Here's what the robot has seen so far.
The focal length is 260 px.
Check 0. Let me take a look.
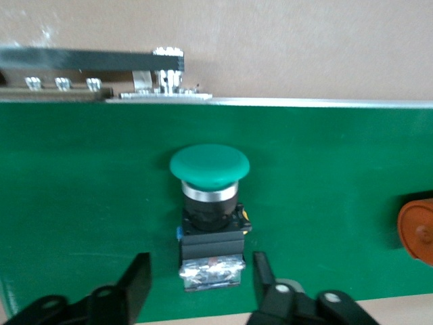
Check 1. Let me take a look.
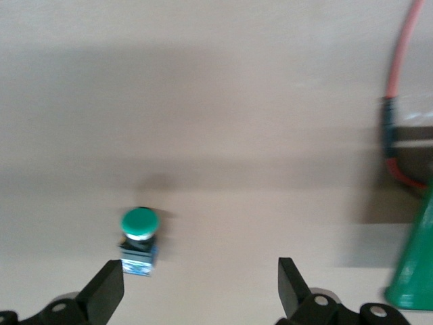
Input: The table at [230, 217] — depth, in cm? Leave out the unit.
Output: 29.7
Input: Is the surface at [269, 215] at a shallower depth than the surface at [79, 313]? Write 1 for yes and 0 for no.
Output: 0
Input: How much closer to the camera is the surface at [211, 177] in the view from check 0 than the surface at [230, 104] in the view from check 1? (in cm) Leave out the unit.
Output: 11.4
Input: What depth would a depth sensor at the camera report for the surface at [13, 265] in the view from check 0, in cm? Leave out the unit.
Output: 15.5
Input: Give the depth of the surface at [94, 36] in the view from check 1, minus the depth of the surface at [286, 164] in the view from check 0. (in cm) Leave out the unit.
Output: 5.8
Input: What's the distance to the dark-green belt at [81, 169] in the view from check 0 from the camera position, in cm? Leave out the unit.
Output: 13.9
